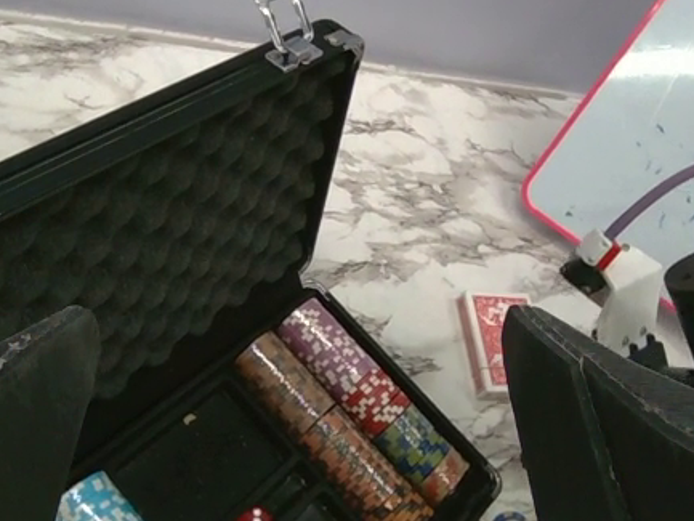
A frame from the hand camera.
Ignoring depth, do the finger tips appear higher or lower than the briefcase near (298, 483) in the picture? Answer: In the picture, the finger tips appear higher than the briefcase near (298, 483).
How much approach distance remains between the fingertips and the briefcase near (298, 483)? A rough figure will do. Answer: 9 centimetres more.
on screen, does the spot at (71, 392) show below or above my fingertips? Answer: The spot at (71, 392) appears below the fingertips in the frame.
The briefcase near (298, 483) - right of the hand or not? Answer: nope
